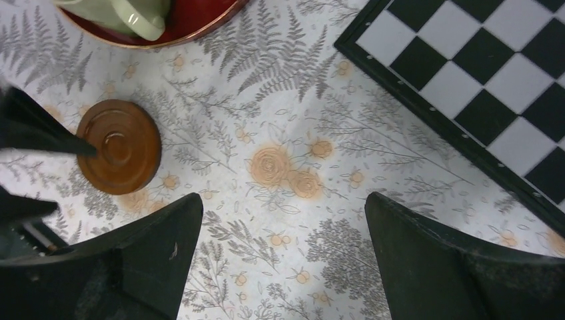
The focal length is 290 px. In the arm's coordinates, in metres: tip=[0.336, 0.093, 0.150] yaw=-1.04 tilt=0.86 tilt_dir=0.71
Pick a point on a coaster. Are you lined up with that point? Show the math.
Coaster: at (118, 145)
Spot straight below the gripper: (315, 176)
Gap right in the picture ≈ -0.226 m
Gap up in the picture ≈ 0.033 m
Picture right, in the arm's axes = (cos(yaw), sin(yaw)) = (cos(-1.04), sin(-1.04)) = (0.506, -0.862)
Picture up, in the arm's axes = (-sin(yaw), cos(yaw)) = (0.862, 0.506)
Move = gap right × picture right + gap up × picture up = -0.226 × (0.506, -0.862) + 0.033 × (0.862, 0.506) = (-0.086, 0.212) m
Target = tip + move = (0.336, 0.093) + (-0.086, 0.212) = (0.250, 0.305) m
Length of the move = √((-0.086)² + 0.212²) = 0.229 m
Lined up (within 0.02 m)? 0.229 ≥ 0.02, so no
